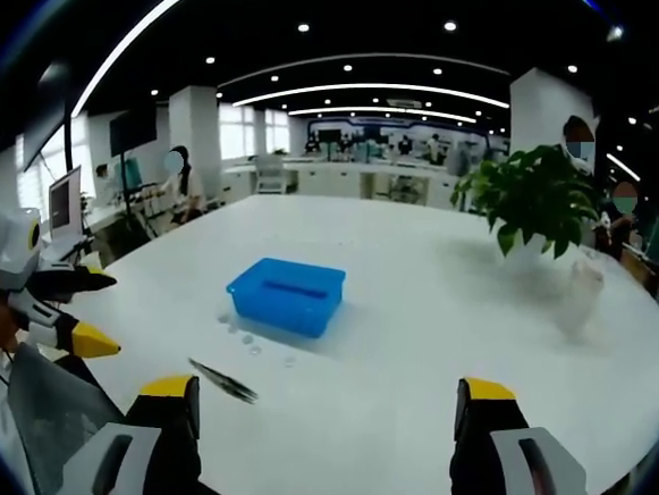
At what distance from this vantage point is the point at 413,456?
0.520 feet

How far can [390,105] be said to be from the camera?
473.1cm

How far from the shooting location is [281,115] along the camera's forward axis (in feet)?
18.059

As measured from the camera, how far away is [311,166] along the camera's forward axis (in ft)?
9.357

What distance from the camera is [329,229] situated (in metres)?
0.736

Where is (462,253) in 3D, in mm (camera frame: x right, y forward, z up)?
(362, 586, -11)

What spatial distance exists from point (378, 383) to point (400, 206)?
901mm

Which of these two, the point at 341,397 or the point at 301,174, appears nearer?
the point at 341,397

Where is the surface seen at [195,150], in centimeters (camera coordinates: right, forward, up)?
(-230.2, 348.3, 173.5)

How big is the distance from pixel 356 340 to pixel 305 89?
5.331 metres

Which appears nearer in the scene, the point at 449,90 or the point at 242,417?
the point at 242,417

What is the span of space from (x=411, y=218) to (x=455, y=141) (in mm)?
5076

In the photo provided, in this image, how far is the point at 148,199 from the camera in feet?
5.846

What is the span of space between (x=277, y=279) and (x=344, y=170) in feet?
8.016

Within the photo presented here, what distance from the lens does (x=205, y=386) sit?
23.5 centimetres

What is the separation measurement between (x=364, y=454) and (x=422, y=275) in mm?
386

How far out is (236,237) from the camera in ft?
2.278

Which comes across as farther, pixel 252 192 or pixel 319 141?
pixel 319 141

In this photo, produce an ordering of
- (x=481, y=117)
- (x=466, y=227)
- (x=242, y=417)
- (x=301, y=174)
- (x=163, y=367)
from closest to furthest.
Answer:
(x=242, y=417) → (x=163, y=367) → (x=466, y=227) → (x=301, y=174) → (x=481, y=117)

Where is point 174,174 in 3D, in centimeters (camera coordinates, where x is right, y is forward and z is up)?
(-149.1, 190.4, 74.0)

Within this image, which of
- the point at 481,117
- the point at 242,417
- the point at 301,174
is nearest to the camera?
the point at 242,417

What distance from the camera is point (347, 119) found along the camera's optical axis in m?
5.180

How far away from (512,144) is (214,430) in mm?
3958
